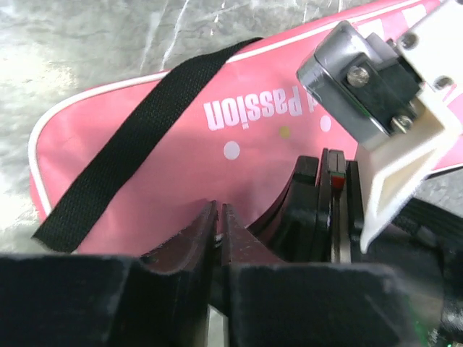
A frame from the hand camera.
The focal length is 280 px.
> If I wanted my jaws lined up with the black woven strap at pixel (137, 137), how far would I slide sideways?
4.3 cm to the left
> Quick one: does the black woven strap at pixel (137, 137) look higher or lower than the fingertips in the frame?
higher
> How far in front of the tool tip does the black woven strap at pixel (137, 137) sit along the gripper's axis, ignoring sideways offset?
2.8 cm
